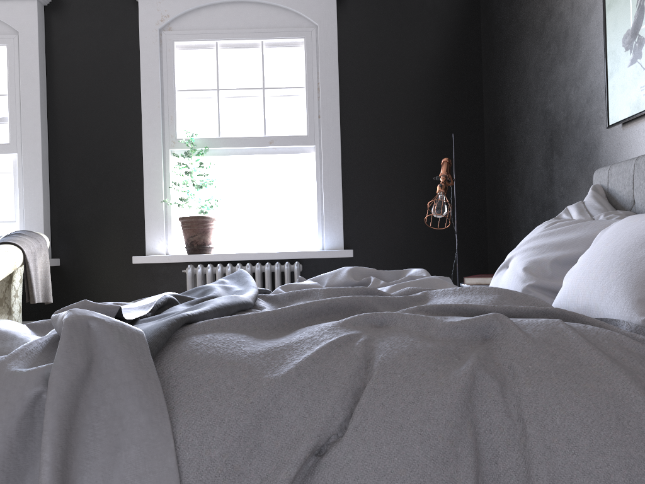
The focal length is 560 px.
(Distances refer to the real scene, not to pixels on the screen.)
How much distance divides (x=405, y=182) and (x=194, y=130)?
2064 millimetres

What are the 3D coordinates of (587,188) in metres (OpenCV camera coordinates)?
(1.61, -0.39, 3.39)

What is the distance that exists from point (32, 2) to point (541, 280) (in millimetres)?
5198

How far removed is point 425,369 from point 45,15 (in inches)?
219

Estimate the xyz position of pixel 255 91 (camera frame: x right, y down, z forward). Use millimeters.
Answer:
(-631, -1519, 5257)

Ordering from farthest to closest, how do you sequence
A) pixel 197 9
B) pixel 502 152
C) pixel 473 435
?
pixel 197 9, pixel 502 152, pixel 473 435

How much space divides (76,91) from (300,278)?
383 centimetres

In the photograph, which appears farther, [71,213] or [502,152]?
[71,213]

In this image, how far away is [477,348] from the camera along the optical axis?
138 centimetres

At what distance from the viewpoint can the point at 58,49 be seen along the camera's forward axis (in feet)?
17.4

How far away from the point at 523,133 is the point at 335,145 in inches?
66.1

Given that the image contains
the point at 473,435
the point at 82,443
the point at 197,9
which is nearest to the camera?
the point at 82,443

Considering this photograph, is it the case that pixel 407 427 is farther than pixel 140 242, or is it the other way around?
pixel 140 242

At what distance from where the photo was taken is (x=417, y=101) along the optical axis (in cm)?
536

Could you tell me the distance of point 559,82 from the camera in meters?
3.74

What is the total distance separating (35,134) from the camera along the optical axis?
5169 millimetres

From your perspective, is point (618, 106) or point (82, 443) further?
point (618, 106)

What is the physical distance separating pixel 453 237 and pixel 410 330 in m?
4.07

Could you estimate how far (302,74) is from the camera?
5.27 meters

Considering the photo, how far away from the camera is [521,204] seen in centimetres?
447

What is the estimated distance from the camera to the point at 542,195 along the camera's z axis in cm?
407

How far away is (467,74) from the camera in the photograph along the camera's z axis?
5371 mm

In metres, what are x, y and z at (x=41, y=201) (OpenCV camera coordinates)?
(-2.60, -0.48, 5.17)
